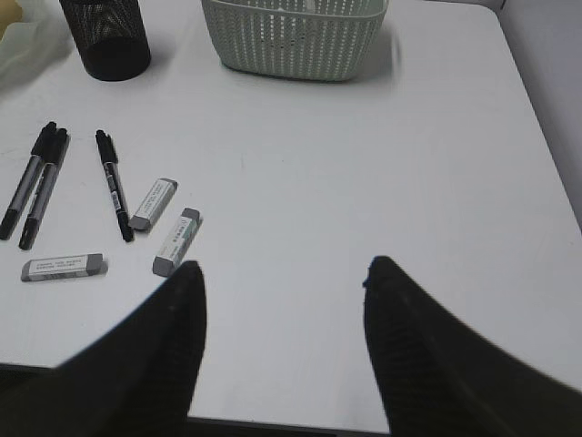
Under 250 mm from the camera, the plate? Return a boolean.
There isn't a plate in this view.
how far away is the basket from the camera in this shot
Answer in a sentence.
The distance between the lens and the basket is 457 mm.
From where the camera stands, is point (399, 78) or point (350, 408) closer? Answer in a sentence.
Of point (399, 78) and point (350, 408), the camera is closer to point (350, 408).
